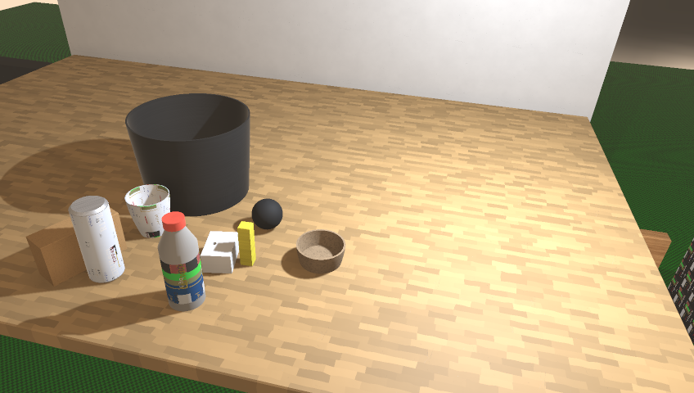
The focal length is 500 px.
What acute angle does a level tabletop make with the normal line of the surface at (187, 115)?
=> 4 degrees
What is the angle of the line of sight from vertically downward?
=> 58 degrees
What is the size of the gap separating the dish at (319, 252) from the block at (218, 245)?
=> 0.101 m
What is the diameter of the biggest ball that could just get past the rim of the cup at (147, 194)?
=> 0.070 m
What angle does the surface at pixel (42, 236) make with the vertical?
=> 90 degrees
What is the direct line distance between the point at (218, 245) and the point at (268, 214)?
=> 0.108 m
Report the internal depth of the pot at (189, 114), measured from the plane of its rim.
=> 0.157 m
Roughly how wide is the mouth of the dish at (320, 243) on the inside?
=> 0.076 m
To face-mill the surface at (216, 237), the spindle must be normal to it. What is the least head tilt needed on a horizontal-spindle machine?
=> 90 degrees
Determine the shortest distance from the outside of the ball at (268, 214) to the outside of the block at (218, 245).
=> 0.050 m
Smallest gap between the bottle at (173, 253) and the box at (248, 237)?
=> 0.078 m
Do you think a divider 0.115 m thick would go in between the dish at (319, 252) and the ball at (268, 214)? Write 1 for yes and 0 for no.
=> 0
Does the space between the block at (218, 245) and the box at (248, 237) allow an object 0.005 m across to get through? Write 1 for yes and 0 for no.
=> 1
